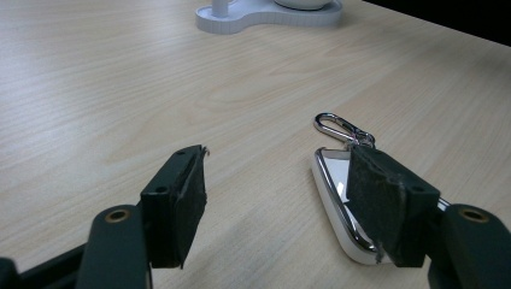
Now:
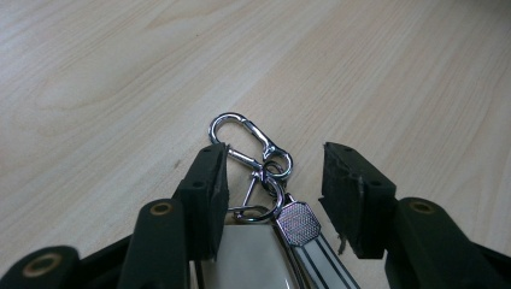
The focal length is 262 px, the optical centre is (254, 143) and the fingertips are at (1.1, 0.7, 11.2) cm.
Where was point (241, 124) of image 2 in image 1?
[335, 120]
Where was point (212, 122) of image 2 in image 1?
[316, 115]
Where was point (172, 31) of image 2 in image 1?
[284, 77]
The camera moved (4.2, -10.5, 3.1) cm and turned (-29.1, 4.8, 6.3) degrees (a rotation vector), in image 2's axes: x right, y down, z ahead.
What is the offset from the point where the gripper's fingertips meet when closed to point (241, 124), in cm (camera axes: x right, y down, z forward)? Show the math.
Same point in image 1: (335, 120)
Lens distortion: small
Corrected for the turn = (335, 120) rotated by (29.1, -4.8, -6.3) degrees = (313, -42)
Disparity in y = -42 - 124 = -166 px
Pixels from centre = -42 - 143 = -185 px
Depth = (focal length * move down - pixels from centre * move ahead) / disparity = (262 * (-10.5) - (-185) * 3.1) / (-166) = (-2751 - (-573.5)) / (-166) = -2177.5 / (-166) = 13.1 cm
Right of the camera = (x - centre x) * depth / focal length = (241 - 254) * 13.1 / 262 = -0.6 cm
Down from the camera = (y - centre y) * depth / focal length = (124 - 143) * 13.1 / 262 = -1.0 cm
From the fingertips = (right, down, depth) - fingertips = (-0.6, -1.0, 13.1) - (1.1, 0.7, 11.2) = (-1.7, -1.7, 1.9) cm
If I closed now, would that point be between the fingertips? no
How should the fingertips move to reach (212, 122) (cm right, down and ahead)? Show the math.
Same point in image 1: (316, 115)
Lens distortion: small
Corrected for the turn = (316, 115) rotated by (29.1, -4.8, -6.3) degrees = (291, -47)
Disparity in y = -47 - 122 = -169 px
Pixels from centre = -47 - 143 = -190 px
Depth = (focal length * move down - pixels from centre * move ahead) / disparity = (262 * (-10.5) - (-190) * 3.1) / (-169) = (-2751 - (-589)) / (-169) = -2162 / (-169) = 12.8 cm
Right of the camera = (x - centre x) * depth / focal length = (212 - 254) * 12.8 / 262 = -2.1 cm
Down from the camera = (y - centre y) * depth / focal length = (122 - 143) * 12.8 / 262 = -1.0 cm
From the fingertips = (right, down, depth) - fingertips = (-2.1, -1.0, 12.8) - (1.1, 0.7, 11.2) = (-3.2, -1.7, 1.6) cm
If I closed now, would that point be between the fingertips? no
